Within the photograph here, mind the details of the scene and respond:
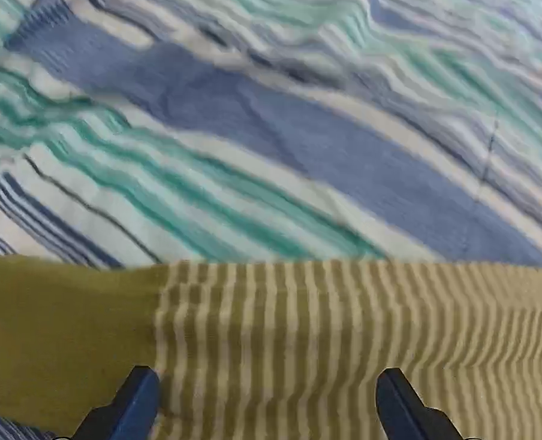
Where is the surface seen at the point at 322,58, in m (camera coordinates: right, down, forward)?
(0.030, -0.097, 0.204)

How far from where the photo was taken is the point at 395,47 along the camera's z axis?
0.224 m

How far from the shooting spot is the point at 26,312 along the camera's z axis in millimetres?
116

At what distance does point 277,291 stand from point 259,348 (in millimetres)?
22

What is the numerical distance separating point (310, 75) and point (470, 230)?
119 millimetres

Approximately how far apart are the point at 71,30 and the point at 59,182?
0.125m

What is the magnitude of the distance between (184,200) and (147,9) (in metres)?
0.151

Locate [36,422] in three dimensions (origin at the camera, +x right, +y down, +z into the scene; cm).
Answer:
(-8.2, 6.7, 9.5)

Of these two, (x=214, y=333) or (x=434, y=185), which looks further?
(x=434, y=185)

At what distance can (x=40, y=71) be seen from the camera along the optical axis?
0.188 metres

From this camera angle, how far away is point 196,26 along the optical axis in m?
0.206

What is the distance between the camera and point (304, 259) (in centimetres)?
14.4

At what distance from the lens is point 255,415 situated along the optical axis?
10.7cm

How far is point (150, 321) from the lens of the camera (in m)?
0.118

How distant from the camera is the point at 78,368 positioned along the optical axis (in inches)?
4.29

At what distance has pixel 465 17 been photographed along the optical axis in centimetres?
29.6

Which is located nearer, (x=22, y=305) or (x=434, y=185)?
(x=22, y=305)

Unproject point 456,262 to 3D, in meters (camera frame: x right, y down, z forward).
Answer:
(0.082, 0.016, 0.148)

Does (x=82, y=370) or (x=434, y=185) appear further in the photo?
(x=434, y=185)

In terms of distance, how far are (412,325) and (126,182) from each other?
0.440 ft

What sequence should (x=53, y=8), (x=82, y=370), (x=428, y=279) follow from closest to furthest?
(x=82, y=370) → (x=428, y=279) → (x=53, y=8)

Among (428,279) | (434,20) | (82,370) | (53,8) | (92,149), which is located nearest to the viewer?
(82,370)

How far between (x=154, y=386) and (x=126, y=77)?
6.76 inches
